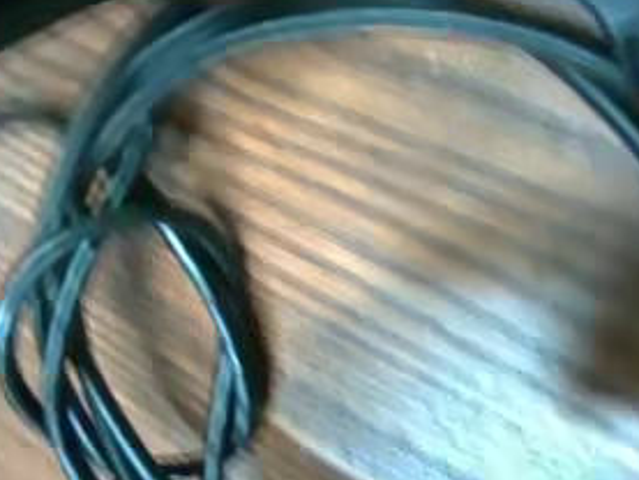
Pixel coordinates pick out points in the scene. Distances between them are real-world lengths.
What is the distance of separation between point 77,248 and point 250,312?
0.120 feet

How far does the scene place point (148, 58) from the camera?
127 mm

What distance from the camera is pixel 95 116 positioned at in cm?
13.5

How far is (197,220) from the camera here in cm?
13.7

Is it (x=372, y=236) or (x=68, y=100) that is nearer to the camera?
(x=372, y=236)

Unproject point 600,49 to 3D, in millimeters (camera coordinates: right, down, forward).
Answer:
(34, -23, 94)

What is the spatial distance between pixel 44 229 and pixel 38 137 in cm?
2.1

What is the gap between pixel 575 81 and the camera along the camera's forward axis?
96 millimetres

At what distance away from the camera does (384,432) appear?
0.13 m

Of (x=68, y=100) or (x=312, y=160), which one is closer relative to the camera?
(x=312, y=160)

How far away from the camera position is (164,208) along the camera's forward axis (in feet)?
0.45

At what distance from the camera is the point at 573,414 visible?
0.11 metres

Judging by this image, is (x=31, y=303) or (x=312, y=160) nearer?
(x=312, y=160)

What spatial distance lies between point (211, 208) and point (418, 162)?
0.138 ft

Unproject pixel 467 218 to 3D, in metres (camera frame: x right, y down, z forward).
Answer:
(0.021, -0.003, 0.110)

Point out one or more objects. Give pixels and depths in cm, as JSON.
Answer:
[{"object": "coils", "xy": [139, 319], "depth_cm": 15.4}]

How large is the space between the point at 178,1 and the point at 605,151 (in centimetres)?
7.1

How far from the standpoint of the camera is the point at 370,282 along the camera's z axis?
122 mm
